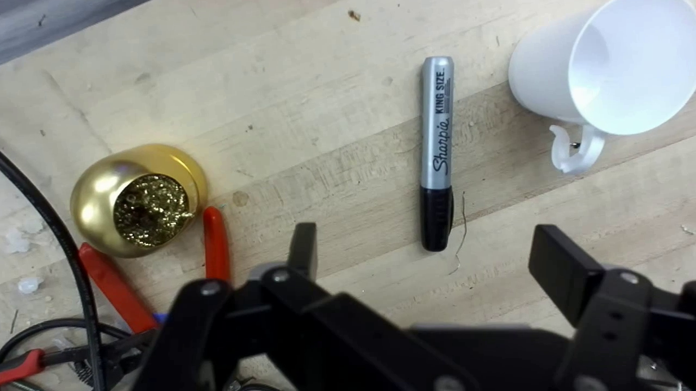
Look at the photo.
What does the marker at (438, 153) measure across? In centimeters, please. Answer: 2.1
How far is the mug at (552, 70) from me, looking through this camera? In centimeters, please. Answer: 22.2
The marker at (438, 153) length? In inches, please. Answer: 5.5
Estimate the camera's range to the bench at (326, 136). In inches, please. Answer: 11.5
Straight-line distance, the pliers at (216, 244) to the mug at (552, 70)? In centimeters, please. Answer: 24.7
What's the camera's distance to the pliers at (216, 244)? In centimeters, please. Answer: 29.5
